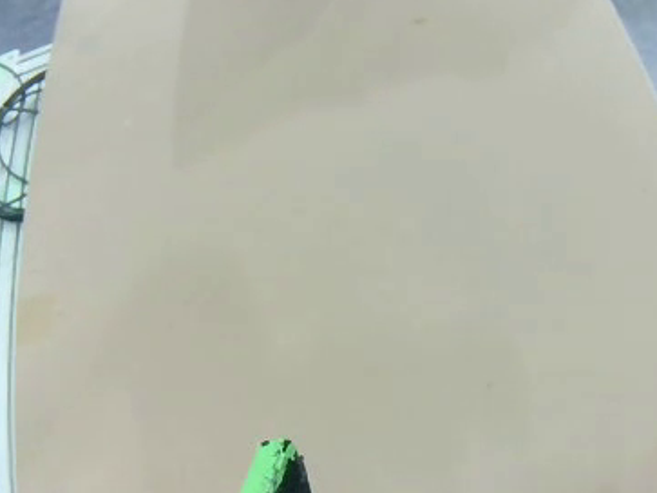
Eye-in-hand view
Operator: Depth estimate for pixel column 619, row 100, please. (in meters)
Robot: 0.522 m.
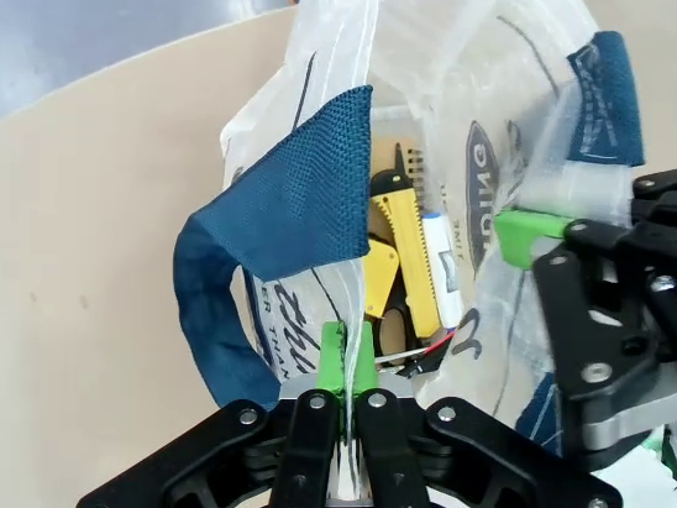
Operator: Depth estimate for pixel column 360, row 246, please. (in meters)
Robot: 0.113 m.
